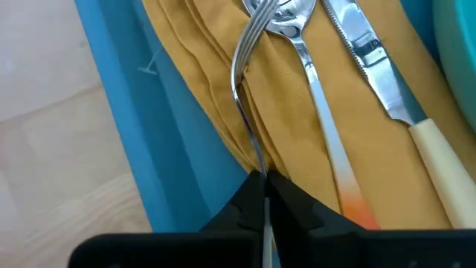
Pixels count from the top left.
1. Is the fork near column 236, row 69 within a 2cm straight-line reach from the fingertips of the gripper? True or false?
false
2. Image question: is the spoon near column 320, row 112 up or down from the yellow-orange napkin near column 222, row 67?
down
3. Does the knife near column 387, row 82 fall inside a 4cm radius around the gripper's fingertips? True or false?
false
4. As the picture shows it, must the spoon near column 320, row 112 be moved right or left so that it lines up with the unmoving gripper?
left
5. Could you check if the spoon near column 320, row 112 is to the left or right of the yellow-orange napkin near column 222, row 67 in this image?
right
